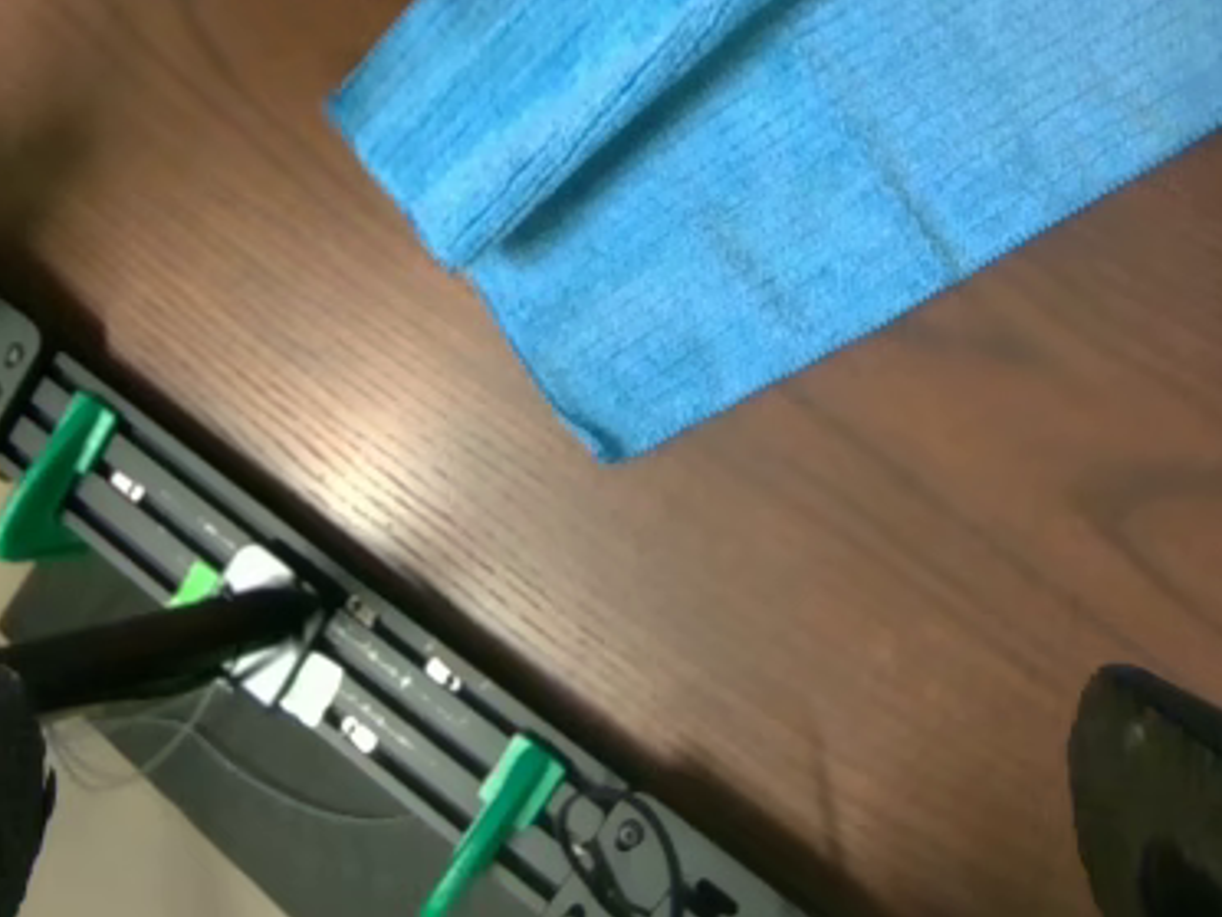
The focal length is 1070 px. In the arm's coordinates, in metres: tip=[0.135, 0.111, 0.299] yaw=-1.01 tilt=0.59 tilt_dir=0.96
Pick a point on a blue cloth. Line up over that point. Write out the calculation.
Blue cloth: pixel (855, 4)
Where the gripper would land: (763, 546)
Offset right in the image ≈ 0.038 m
Offset up in the image ≈ 0.204 m
Image right, in the arm's axes = (cos(yaw), sin(yaw)) = (cos(-1.01), sin(-1.01)) = (0.532, -0.847)
Image up, in the arm's axes = (-sin(yaw), cos(yaw)) = (0.847, 0.532)
Move = offset right × image right + offset up × image up = 0.038 × (0.532, -0.847) + 0.204 × (0.847, 0.532) = (0.193, 0.076) m
Goal = tip + move = (0.135, 0.111) + (0.193, 0.076) = (0.328, 0.187) m
Length of the move = √(0.193² + 0.076²) = 0.207 m
Already lined up (within 0.02 m)? 0.207 ≥ 0.02, so no
